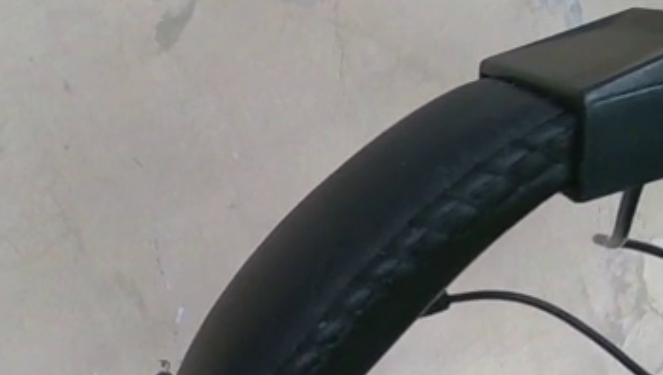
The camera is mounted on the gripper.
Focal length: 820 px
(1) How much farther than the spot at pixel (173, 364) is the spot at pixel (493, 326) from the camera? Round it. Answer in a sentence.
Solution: Relative to the camera, the spot at pixel (493, 326) is deeper than the spot at pixel (173, 364) by 6 cm.
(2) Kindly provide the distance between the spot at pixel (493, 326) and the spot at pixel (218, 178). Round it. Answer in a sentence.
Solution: The straight-line distance between the spot at pixel (493, 326) and the spot at pixel (218, 178) is 16 cm.
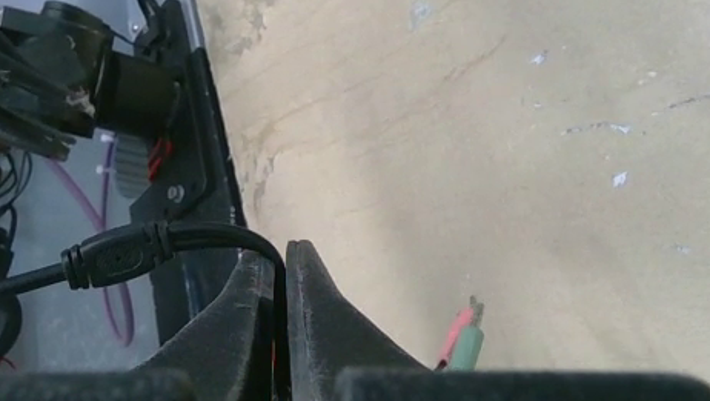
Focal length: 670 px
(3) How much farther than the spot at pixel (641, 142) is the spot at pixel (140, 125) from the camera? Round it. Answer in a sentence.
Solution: Relative to the camera, the spot at pixel (140, 125) is deeper than the spot at pixel (641, 142) by 23 cm.
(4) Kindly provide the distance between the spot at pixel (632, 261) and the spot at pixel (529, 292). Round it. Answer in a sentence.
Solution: The straight-line distance between the spot at pixel (632, 261) and the spot at pixel (529, 292) is 5 cm.
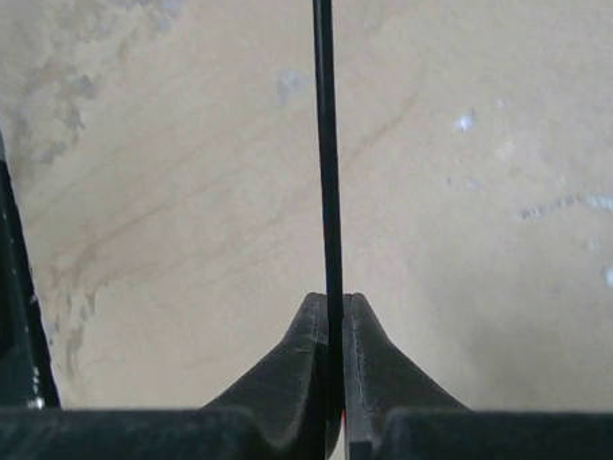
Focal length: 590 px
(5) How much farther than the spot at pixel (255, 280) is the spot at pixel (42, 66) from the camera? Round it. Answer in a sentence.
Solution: Relative to the camera, the spot at pixel (42, 66) is deeper than the spot at pixel (255, 280) by 15 cm.
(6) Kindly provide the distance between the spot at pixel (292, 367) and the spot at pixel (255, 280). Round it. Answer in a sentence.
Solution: The straight-line distance between the spot at pixel (292, 367) and the spot at pixel (255, 280) is 14 cm.
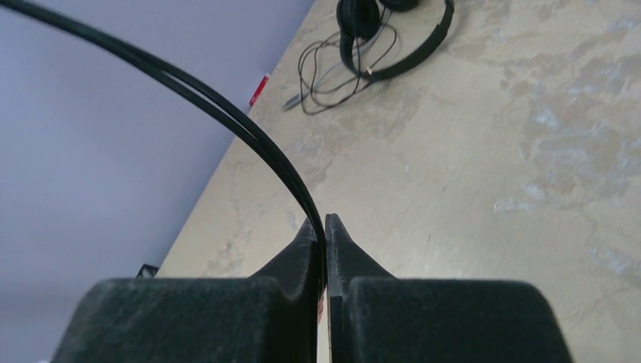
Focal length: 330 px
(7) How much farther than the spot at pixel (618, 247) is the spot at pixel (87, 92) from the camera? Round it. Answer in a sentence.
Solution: Relative to the camera, the spot at pixel (87, 92) is deeper than the spot at pixel (618, 247) by 32 cm.
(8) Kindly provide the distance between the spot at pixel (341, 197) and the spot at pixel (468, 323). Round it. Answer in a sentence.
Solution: The straight-line distance between the spot at pixel (341, 197) and the spot at pixel (468, 323) is 39 cm.
